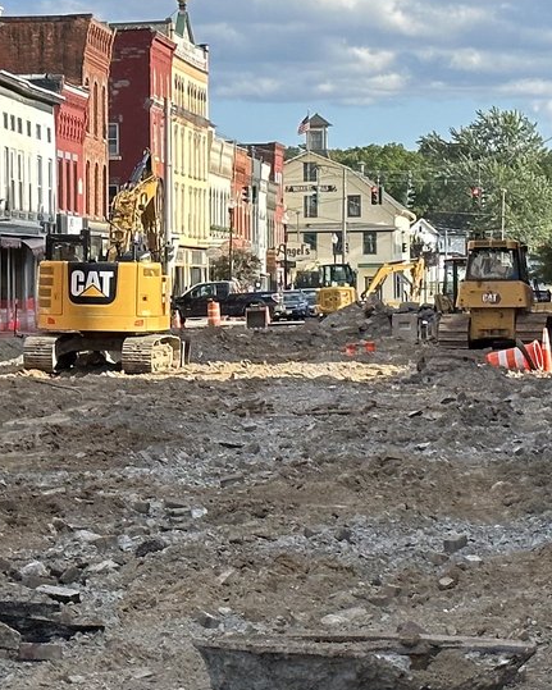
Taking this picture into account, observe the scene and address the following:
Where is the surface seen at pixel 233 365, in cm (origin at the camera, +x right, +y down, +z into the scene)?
(-88, 43, 4218)

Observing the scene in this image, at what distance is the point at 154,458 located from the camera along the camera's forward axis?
2289cm

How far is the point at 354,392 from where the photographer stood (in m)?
33.8

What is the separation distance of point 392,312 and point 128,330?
2970cm

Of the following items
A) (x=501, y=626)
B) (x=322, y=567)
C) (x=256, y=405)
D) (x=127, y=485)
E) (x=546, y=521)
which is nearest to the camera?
(x=501, y=626)

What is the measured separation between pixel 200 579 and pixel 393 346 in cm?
3965

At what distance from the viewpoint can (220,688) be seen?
9.12 m

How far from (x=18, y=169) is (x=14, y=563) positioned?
60877mm

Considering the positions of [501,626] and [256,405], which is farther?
[256,405]

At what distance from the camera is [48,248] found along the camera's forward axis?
40.6 m

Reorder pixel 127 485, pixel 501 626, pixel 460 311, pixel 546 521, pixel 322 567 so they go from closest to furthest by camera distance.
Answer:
pixel 501 626 → pixel 322 567 → pixel 546 521 → pixel 127 485 → pixel 460 311

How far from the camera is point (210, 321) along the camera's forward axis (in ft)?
240

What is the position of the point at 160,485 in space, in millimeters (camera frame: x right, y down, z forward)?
(-1144, 1399, 20119)

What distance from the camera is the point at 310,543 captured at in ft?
51.7

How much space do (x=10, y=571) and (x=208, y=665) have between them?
5.16 metres

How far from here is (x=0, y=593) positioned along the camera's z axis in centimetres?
1296

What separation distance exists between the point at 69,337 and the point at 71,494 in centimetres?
2049

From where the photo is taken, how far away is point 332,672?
8.91 m

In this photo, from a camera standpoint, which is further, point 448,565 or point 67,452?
point 67,452

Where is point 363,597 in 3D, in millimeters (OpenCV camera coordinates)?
(564, 1639, 13236)

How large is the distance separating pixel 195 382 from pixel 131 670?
2596 cm

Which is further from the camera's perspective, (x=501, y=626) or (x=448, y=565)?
(x=448, y=565)

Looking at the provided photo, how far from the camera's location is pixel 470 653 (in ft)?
31.3
